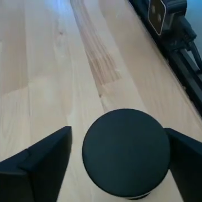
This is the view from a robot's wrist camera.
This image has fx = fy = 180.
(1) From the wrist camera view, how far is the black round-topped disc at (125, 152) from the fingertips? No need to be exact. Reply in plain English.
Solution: It measures 2 cm.
